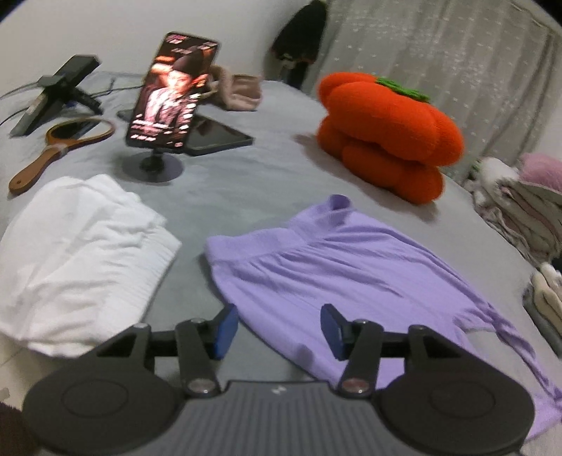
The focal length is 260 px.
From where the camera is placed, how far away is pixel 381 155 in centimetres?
50.0

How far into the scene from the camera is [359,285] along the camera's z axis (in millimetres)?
254

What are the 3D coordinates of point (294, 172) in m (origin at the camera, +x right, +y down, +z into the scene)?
(0.026, -0.123, 0.425)

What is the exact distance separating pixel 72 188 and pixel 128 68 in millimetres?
1606

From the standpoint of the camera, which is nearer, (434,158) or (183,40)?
(183,40)

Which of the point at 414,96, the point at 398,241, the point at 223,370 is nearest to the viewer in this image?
the point at 223,370

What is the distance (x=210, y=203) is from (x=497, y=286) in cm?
57.8

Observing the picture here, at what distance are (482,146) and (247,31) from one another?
231.1 cm

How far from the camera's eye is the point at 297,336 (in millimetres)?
184

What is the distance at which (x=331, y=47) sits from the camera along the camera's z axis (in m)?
1.98

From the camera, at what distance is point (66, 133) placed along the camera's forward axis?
0.956 feet

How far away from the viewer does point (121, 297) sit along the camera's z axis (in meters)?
0.14

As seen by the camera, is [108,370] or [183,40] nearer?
[108,370]

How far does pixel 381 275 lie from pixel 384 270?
0.01 m

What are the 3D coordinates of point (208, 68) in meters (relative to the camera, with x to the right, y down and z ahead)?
(-0.087, -0.221, 0.263)

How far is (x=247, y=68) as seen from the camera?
6.596 ft

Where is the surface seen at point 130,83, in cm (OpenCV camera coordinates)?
(-46.0, -50.8, 59.8)

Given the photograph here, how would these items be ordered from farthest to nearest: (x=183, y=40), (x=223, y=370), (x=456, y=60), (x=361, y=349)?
(x=456, y=60) > (x=183, y=40) > (x=223, y=370) > (x=361, y=349)

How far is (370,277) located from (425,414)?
0.23 m

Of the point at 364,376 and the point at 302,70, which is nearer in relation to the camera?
the point at 364,376

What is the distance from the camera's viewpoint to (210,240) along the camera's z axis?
212 millimetres

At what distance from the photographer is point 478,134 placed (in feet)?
5.57

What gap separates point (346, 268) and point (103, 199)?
0.759 ft
